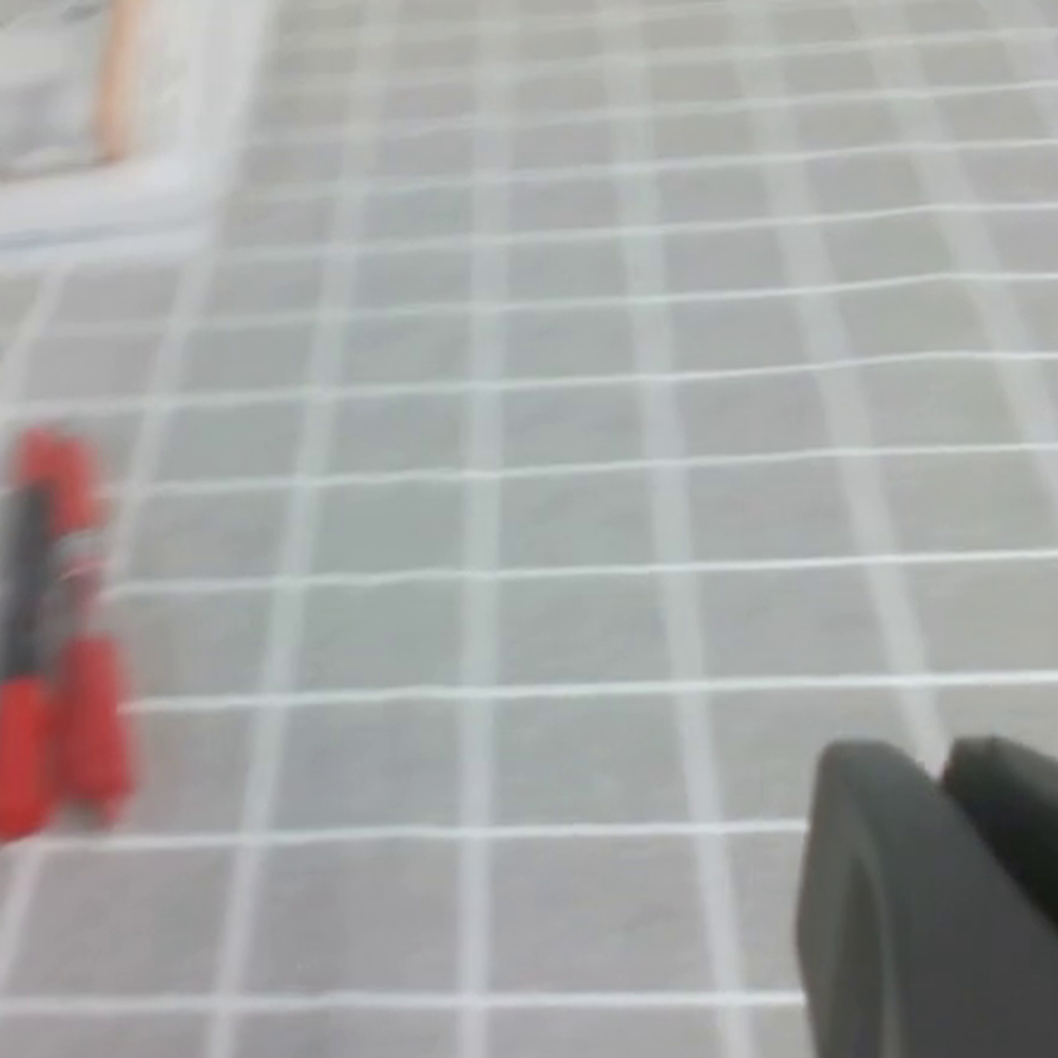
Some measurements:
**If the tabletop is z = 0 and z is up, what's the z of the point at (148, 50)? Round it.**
0.03 m.

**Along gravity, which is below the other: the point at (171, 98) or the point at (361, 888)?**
The point at (361, 888).

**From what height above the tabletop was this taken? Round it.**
0.25 m.

